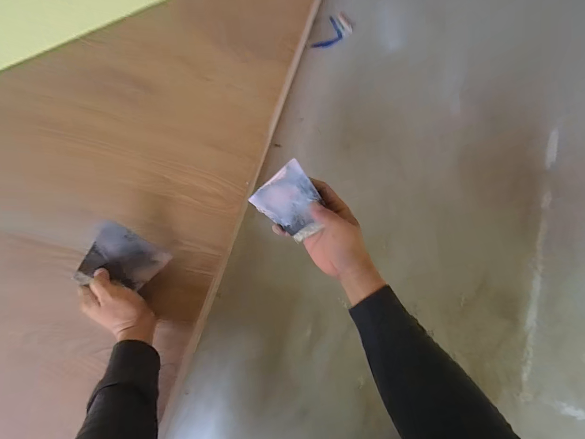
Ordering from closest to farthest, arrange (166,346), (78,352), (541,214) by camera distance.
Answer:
(166,346) < (78,352) < (541,214)

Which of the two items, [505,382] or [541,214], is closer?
[505,382]

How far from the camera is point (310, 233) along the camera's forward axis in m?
0.415

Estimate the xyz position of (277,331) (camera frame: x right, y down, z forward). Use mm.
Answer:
(-30, 221, 561)

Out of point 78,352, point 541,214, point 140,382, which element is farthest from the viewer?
point 541,214

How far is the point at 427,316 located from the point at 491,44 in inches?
24.31

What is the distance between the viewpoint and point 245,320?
1.839 feet

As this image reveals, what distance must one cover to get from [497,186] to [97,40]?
0.880 m

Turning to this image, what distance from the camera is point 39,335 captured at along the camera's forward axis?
482 mm

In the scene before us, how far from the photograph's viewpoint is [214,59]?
1.867 ft

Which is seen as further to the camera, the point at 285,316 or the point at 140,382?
the point at 285,316

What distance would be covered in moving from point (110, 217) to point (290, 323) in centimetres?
38.0

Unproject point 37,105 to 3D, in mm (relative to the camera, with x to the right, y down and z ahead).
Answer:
(-458, -205, 513)

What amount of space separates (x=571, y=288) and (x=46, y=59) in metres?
1.131

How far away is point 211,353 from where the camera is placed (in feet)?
1.800

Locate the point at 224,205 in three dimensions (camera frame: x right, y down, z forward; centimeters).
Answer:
(-12.2, -2.6, 51.7)

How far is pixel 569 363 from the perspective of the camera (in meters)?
0.554

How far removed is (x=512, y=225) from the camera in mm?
613

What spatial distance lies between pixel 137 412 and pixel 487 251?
0.671 m

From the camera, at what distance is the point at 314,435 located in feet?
1.740

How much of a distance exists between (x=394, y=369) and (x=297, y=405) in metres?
0.267

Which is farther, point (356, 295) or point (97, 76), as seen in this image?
point (97, 76)

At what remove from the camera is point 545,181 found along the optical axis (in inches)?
24.37
